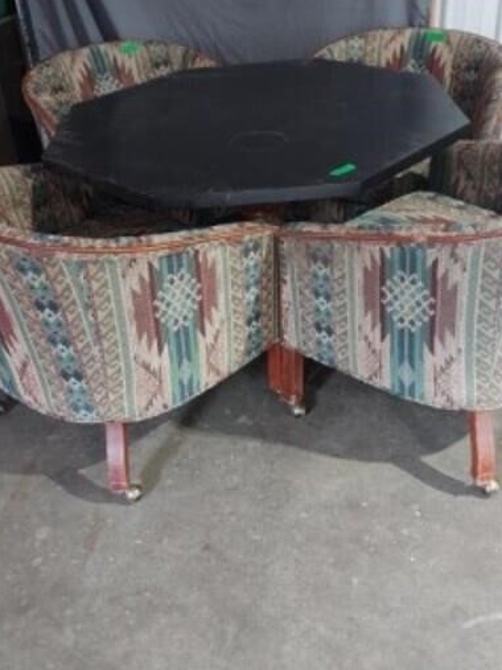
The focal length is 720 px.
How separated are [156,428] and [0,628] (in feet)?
2.07

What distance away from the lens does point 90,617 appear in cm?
144

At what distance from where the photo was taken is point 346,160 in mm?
1602

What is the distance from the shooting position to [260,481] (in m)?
1.72

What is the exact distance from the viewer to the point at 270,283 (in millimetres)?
1580

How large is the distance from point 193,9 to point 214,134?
3.44ft

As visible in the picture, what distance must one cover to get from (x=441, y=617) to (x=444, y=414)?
2.02 feet

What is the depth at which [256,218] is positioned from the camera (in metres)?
1.70

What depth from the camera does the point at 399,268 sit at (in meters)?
1.37

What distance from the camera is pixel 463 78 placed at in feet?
7.74

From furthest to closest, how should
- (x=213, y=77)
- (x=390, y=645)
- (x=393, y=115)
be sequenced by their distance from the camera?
(x=213, y=77)
(x=393, y=115)
(x=390, y=645)

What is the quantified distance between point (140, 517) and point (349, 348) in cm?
61

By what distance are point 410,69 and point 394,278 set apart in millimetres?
1356

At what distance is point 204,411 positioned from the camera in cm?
195

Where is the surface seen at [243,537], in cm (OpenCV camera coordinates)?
(-2, 44, 159)

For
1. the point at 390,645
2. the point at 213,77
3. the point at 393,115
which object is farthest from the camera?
the point at 213,77

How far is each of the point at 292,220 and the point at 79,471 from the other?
862 mm

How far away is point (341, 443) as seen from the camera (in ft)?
5.98

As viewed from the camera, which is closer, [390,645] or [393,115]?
[390,645]

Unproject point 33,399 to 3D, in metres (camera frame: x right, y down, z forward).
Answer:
(-0.49, 0.15, 1.62)

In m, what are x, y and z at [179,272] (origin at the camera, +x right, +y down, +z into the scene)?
(-0.14, -0.12, 1.38)

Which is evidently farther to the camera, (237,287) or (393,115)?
(393,115)

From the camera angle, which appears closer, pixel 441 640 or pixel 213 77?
pixel 441 640
